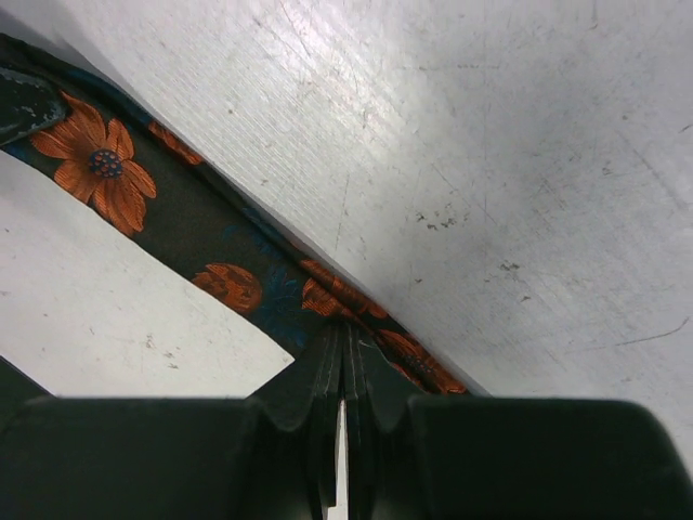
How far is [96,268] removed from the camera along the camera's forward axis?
186mm

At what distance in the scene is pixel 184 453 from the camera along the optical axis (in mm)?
29

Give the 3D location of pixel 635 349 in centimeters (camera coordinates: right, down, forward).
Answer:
(8.9, 2.8, 13.0)

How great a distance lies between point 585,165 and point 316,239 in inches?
3.18

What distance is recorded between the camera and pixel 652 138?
0.324ft

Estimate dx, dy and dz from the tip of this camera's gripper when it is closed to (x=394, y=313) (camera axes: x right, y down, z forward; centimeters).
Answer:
(2.1, 0.1, 0.1)

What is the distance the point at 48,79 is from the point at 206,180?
0.052m

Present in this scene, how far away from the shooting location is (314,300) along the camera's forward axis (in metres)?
0.148

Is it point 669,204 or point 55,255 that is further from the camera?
point 55,255

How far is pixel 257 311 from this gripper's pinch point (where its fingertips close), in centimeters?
2.9

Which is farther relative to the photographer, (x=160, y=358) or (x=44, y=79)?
(x=160, y=358)

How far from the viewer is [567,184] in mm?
110

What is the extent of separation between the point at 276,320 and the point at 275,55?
86 mm

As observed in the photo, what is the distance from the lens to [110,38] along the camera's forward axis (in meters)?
0.125

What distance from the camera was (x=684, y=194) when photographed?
103 mm

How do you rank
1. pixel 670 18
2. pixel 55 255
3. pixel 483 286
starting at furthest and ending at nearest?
pixel 55 255, pixel 483 286, pixel 670 18

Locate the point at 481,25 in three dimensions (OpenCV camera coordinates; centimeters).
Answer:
(3.1, -5.3, 9.7)

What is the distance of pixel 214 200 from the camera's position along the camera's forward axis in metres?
0.143

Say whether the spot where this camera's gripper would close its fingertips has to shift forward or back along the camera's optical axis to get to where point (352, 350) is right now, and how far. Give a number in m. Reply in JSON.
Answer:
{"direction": "back", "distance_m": 0.037}

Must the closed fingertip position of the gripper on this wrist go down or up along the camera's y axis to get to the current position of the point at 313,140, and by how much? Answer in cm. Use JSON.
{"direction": "up", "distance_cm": 5.3}

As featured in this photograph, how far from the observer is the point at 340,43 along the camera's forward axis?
10.8 centimetres

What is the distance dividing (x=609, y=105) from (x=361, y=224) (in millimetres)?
72

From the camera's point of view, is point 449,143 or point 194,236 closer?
point 449,143

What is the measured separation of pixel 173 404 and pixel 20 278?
0.231 m

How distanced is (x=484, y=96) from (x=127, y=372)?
8.60 inches

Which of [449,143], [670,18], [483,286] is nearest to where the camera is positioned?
[670,18]

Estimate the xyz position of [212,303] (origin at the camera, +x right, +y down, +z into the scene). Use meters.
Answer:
(-0.054, 0.019, 0.176)
